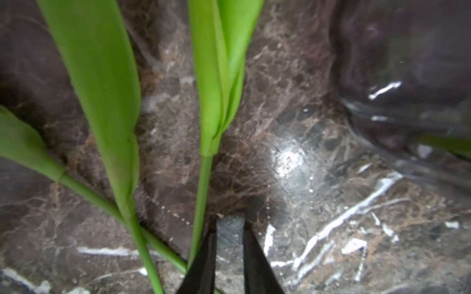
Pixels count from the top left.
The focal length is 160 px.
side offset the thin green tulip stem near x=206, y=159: left: 0.4in
